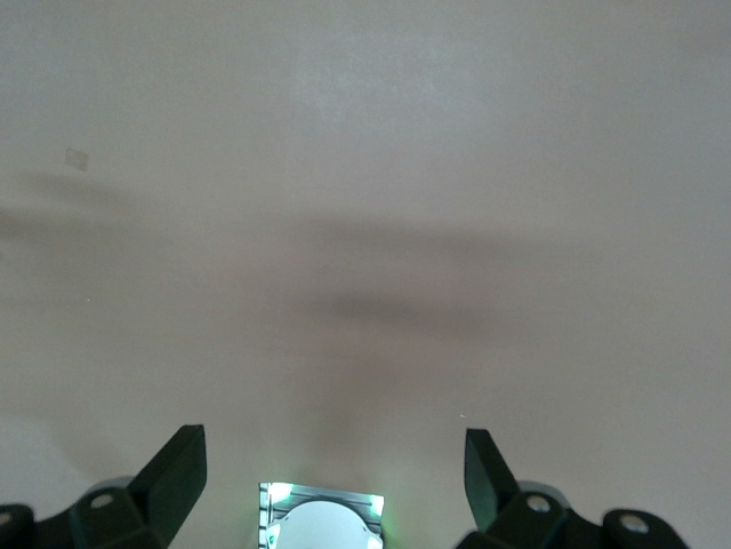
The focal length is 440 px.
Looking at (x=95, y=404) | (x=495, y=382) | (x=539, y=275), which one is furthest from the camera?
(x=95, y=404)

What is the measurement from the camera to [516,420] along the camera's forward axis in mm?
634

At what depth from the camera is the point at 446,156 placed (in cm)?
53.3

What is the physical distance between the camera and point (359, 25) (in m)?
0.497

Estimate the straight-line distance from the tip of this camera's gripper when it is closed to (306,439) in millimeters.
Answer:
546

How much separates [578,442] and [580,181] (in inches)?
14.74

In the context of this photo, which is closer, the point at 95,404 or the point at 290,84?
the point at 290,84

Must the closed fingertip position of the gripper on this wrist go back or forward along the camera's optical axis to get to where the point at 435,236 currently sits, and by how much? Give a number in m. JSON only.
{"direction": "forward", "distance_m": 0.399}

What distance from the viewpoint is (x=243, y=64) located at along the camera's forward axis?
0.518 m

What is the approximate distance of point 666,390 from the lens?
0.604 metres

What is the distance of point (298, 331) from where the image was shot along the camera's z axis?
61.6 cm

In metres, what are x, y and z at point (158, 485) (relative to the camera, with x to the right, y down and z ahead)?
(-0.056, 0.055, 0.116)

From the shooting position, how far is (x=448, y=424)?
64.4 cm

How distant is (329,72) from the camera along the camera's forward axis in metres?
0.514

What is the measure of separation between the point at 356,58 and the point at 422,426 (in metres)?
0.499

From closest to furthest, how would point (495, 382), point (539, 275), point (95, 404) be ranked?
1. point (539, 275)
2. point (495, 382)
3. point (95, 404)

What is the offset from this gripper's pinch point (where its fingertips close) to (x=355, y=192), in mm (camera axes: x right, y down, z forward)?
(-5, -164, 390)

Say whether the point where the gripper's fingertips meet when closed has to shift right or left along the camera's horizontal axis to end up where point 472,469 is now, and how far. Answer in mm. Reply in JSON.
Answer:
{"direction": "right", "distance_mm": 44}

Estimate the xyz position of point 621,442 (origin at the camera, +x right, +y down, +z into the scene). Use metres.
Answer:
(0.367, 0.240, 0.634)

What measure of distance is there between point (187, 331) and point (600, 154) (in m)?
0.587

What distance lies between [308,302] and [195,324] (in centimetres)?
16.8

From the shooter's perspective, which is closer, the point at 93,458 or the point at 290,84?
the point at 290,84

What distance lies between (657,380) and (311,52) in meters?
0.620

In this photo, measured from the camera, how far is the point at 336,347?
0.619 m

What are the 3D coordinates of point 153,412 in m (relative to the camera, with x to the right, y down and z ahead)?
(-0.330, 0.209, 0.675)

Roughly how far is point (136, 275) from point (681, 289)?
0.724 metres

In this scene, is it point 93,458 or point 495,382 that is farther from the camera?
point 93,458
